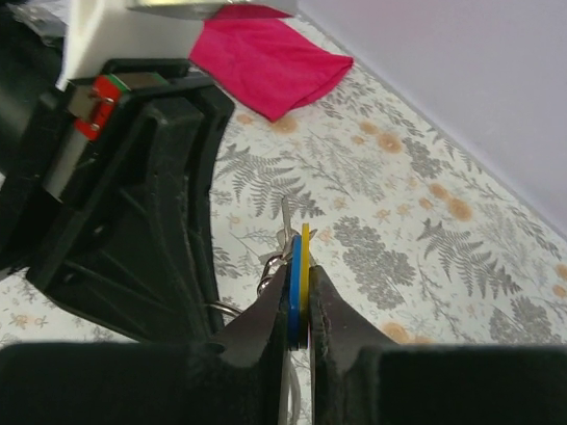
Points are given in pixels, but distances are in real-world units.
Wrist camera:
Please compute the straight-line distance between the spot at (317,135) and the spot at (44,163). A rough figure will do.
Around 50 cm
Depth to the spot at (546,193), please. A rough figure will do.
Around 62 cm
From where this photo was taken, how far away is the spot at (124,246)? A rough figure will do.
Around 17 cm
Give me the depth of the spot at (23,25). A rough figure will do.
Around 15 cm
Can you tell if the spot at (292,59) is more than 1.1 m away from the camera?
No
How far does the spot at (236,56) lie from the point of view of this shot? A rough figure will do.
Around 63 cm
